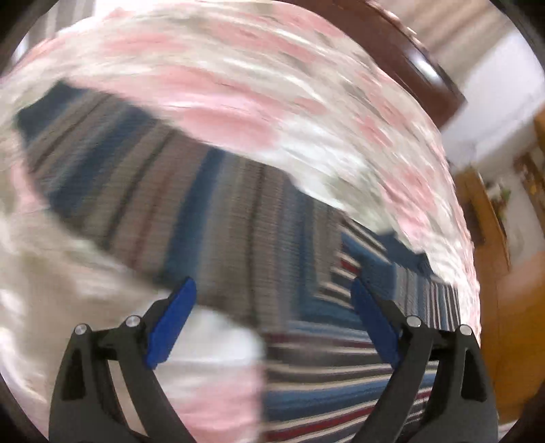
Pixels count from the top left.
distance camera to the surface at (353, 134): 44.0 centimetres
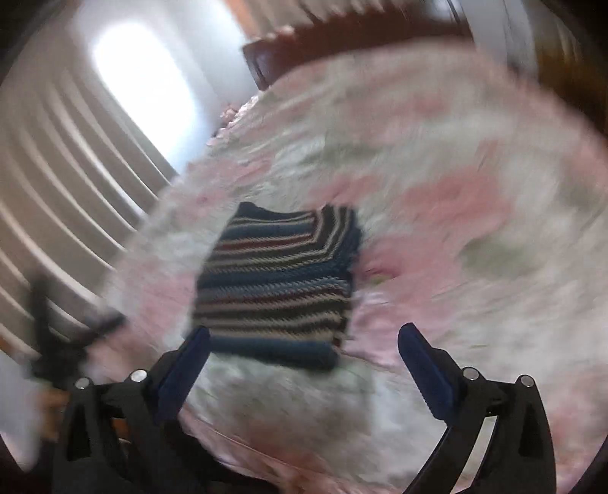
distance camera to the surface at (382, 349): 24.0 centimetres
